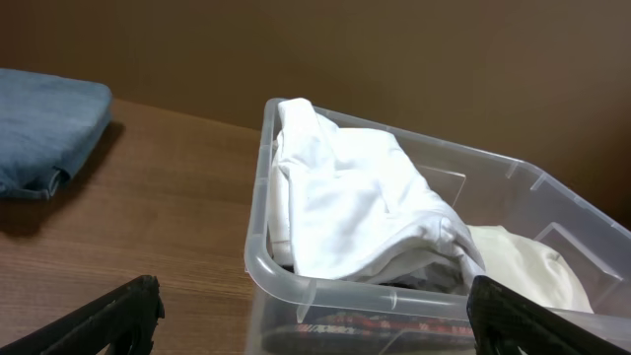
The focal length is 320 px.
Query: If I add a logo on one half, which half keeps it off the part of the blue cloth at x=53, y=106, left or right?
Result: Right
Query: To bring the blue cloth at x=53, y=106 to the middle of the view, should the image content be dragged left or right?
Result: Right
